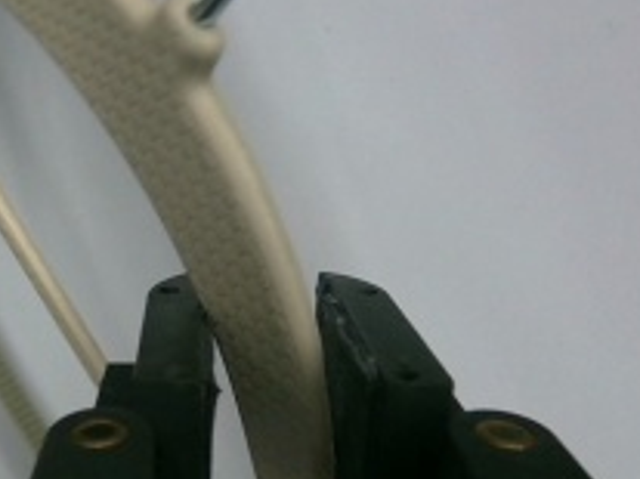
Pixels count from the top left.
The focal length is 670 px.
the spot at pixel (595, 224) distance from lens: 10.5 inches
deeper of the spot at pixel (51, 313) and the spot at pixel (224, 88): The spot at pixel (224, 88)
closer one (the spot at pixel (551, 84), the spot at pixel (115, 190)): The spot at pixel (115, 190)
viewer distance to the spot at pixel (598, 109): 11.4 inches
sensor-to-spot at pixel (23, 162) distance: 7.5 inches
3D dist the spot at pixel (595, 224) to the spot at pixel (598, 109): 2.0 inches
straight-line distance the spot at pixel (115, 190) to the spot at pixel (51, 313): 1.7 inches
